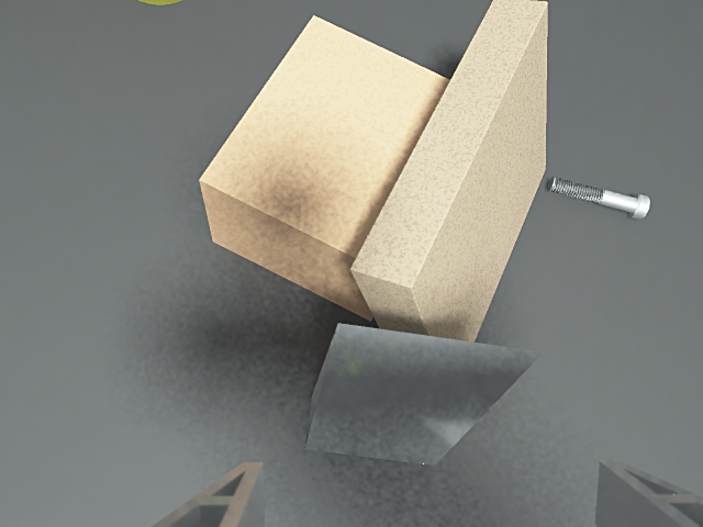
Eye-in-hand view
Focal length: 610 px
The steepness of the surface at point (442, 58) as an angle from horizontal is 0 degrees.
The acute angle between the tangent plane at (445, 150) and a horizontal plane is 24 degrees.
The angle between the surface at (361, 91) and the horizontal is 0 degrees.
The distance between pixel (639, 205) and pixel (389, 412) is 9.0 in.
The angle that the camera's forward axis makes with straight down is 23 degrees.
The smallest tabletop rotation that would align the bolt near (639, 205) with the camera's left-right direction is 13 degrees.
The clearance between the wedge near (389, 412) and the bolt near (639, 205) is 6.3 in.
